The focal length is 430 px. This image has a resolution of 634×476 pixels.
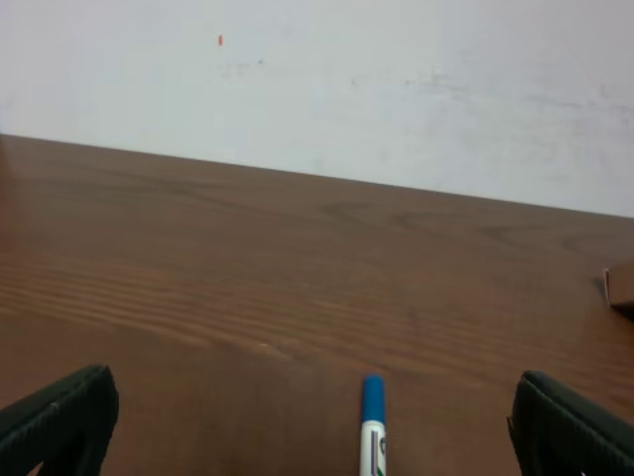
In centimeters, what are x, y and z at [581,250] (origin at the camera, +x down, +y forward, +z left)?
(1.5, 50.6, -31.2)

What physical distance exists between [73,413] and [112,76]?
0.617 metres

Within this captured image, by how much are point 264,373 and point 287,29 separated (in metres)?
0.418

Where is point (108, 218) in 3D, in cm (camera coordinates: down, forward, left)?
(-2.1, 47.3, 23.1)

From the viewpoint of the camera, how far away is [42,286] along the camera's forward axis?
1.204 ft

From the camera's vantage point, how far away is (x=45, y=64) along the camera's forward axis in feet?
1.935

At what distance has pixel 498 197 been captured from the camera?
605 millimetres

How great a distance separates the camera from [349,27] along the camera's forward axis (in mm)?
519

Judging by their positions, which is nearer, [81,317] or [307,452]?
[307,452]

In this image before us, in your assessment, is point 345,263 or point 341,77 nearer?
point 345,263

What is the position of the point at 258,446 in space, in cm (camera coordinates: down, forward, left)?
(12.7, 25.9, 3.6)

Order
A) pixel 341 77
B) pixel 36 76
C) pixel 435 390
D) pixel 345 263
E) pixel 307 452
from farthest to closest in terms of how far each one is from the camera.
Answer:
pixel 36 76 → pixel 341 77 → pixel 345 263 → pixel 435 390 → pixel 307 452

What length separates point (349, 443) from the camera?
26.7cm

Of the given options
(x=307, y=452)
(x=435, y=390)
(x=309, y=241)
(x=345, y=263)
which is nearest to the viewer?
(x=307, y=452)

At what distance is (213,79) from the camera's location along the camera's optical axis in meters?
0.572

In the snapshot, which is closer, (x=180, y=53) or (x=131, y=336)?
(x=131, y=336)

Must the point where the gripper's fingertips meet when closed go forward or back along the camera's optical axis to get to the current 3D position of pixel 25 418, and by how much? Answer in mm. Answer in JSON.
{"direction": "back", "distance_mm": 28}

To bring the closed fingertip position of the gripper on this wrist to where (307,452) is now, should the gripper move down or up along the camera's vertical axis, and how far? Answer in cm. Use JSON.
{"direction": "down", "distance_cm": 9.6}

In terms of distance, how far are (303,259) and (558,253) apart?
29.8 centimetres

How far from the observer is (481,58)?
517 mm

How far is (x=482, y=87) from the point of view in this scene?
1.749 feet

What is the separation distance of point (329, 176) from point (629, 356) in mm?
406

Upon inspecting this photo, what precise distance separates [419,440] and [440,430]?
18mm

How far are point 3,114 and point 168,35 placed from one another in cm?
30.7

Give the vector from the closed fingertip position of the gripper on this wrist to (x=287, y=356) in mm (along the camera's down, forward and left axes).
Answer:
(55, 229, 20)

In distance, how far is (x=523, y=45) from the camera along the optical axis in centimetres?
50.4

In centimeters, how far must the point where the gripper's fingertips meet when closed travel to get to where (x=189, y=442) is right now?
19.9
